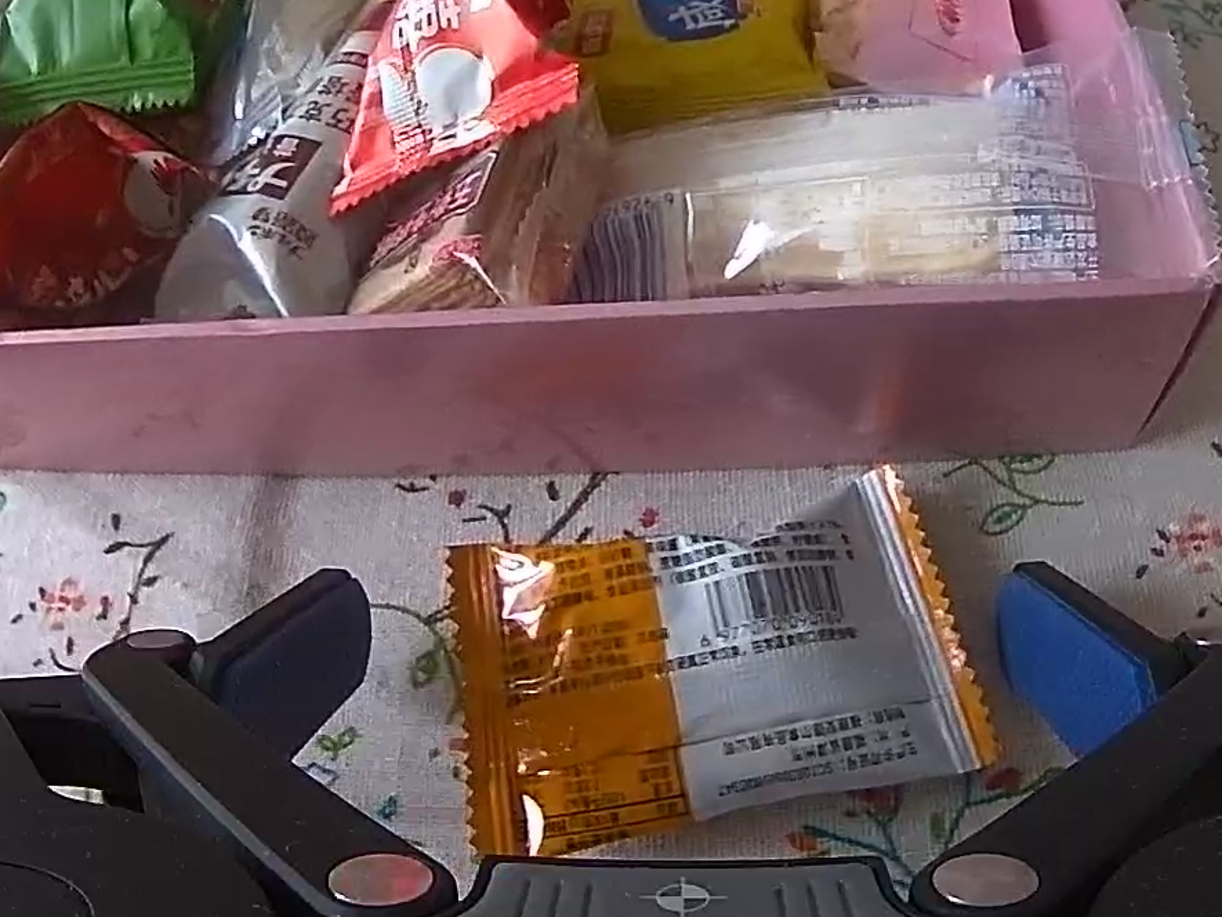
Could you tell me how far apart the orange-white packet located at (656, 682) and the pink box located at (1055, 365) really are (mm)? Roughly is fine. Spell it out.
=> Seventy-three millimetres
Give me a length estimate for the orange-white packet located at (656, 682). I need it in mm. Roughly is fine. Spell it out.
=> Seventy-two millimetres
